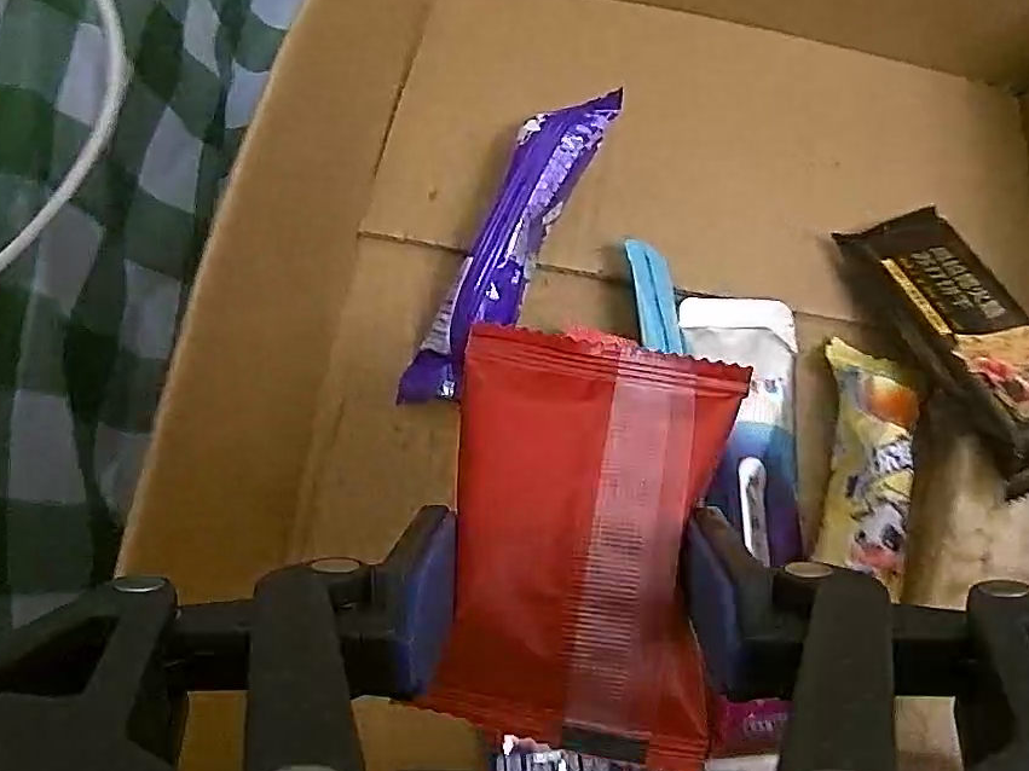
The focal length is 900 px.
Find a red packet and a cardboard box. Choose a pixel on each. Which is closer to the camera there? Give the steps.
Red packet: pixel (590, 448), depth ≈ 15.0 cm
Cardboard box: pixel (832, 34), depth ≈ 36.0 cm
Depths: 15.0 < 36.0
Closer to the camera: red packet
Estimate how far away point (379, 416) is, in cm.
28.6
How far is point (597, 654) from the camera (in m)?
0.14
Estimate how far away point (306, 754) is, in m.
0.06
